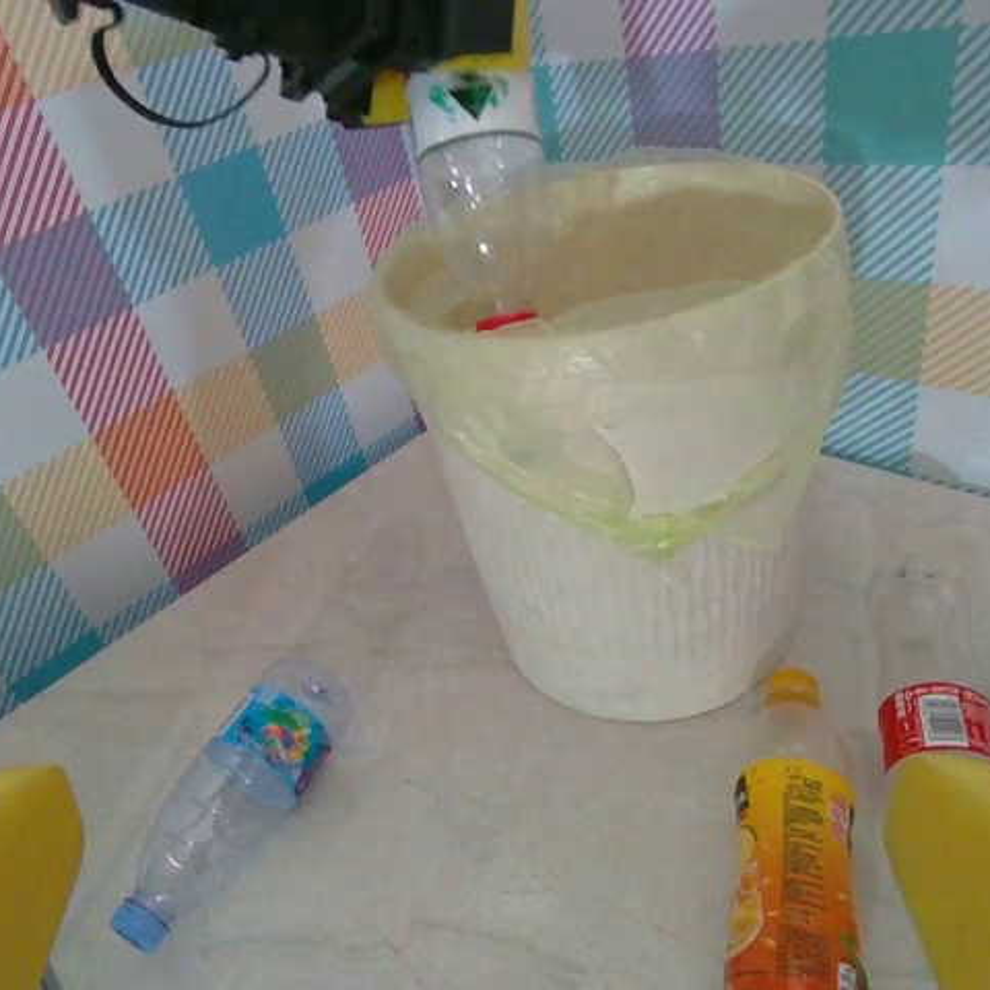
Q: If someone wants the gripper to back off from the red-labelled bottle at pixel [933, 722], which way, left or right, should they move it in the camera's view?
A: left
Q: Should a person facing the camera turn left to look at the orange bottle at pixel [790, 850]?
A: yes
